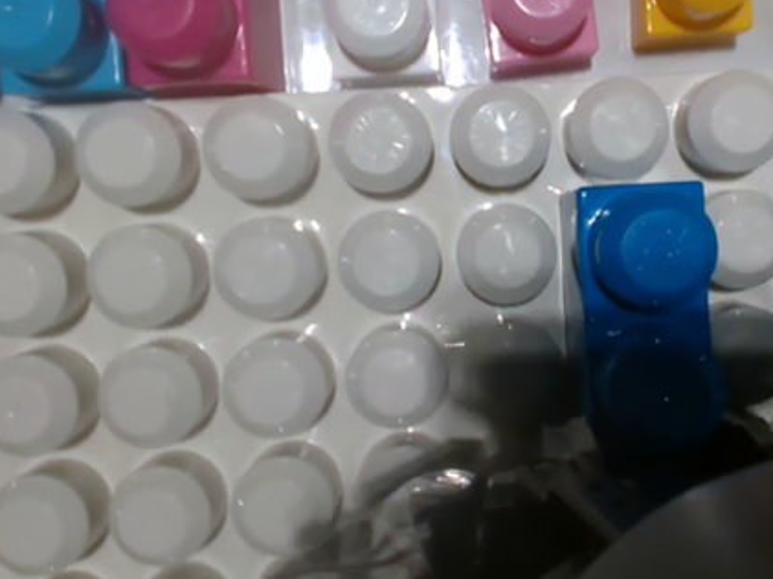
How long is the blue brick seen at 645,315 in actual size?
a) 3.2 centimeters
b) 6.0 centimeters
b) 6.0 centimeters
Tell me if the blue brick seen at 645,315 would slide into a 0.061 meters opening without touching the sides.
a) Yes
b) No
a) Yes
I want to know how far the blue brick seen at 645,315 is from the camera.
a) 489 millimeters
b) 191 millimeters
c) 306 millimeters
b) 191 millimeters
